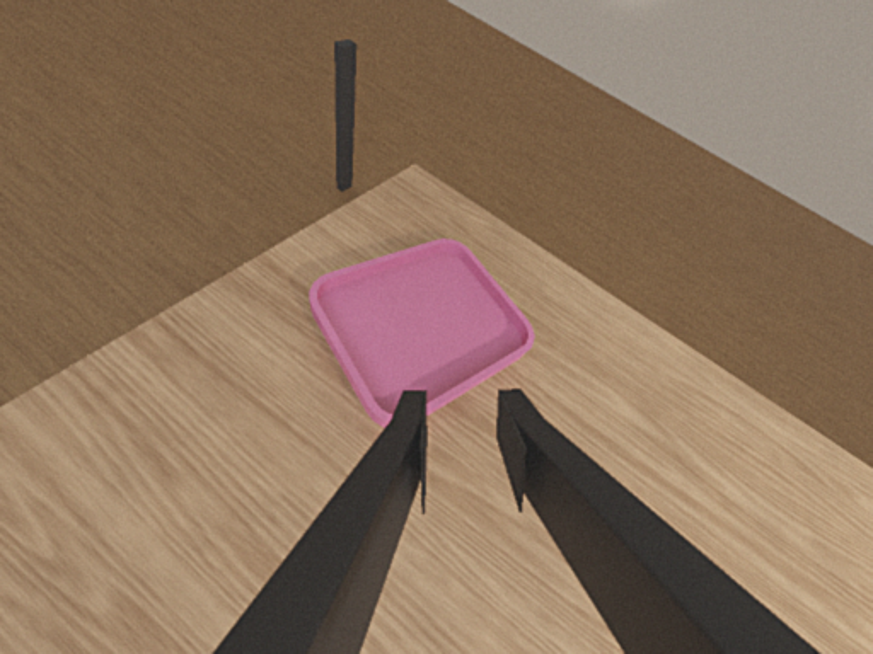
[request] how far ahead of the gripper tips is the tray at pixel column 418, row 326 along its axis
[centimetres]
[reply] Roughly 20.6 cm.
[request] how far ahead of the gripper tips is the spot at pixel column 236, row 286 along its axis
[centimetres]
[reply] Roughly 19.2 cm.
[request] how far ahead of the gripper tips is the spot at pixel column 454, row 247 along its axis
[centimetres]
[reply] Roughly 28.6 cm.
[request] how far ahead of the gripper tips is the spot at pixel column 769, row 602 along its axis
[centimetres]
[reply] Roughly 9.1 cm.
[request] Determine whether the gripper is lined up with the tray to a tolerance of 1.7 cm.
[reply] No.
[request] gripper axis vs the spot at pixel column 454, row 247: inside 3.2 cm?
[reply] No.
